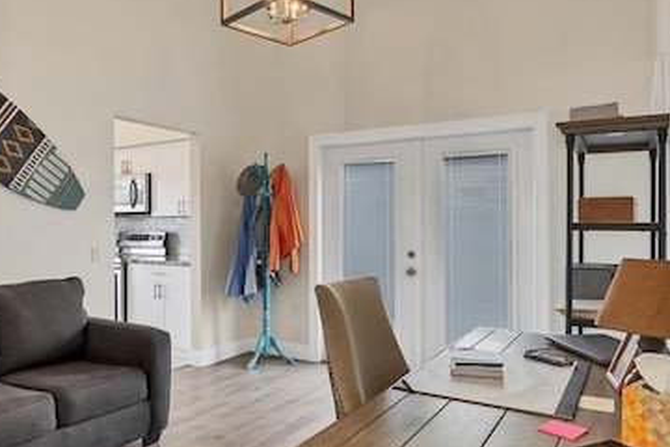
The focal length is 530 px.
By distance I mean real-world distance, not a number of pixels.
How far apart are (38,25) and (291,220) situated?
2.42 m

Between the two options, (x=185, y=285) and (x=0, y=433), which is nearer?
(x=0, y=433)

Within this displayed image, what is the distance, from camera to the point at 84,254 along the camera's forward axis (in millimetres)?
3485

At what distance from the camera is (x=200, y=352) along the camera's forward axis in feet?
14.7

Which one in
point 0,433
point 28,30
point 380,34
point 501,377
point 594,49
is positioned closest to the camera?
point 501,377

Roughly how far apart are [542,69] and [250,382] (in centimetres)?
319

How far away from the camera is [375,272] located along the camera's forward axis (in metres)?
4.58

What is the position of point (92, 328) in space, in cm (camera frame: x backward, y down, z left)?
(-295, 61, 142)

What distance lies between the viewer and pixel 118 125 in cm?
552

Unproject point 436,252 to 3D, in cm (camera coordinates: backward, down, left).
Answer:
(-435, 24, -81)

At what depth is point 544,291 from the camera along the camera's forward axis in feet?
12.8

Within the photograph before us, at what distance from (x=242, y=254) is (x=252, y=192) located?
21.9 inches

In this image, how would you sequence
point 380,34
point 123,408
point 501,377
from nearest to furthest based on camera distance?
point 501,377 → point 123,408 → point 380,34

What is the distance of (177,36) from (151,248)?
2.30m

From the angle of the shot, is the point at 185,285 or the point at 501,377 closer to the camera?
the point at 501,377

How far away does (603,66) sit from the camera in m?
3.77

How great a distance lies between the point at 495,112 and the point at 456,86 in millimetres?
390

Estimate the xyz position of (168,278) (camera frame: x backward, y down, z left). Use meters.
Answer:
(-4.84, 0.52, 1.58)

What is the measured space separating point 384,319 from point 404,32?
325 cm

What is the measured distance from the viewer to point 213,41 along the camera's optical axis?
15.1 ft

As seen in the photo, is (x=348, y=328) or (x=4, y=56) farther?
(x=4, y=56)

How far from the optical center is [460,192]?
14.0ft

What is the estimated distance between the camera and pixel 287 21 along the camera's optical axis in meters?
2.63
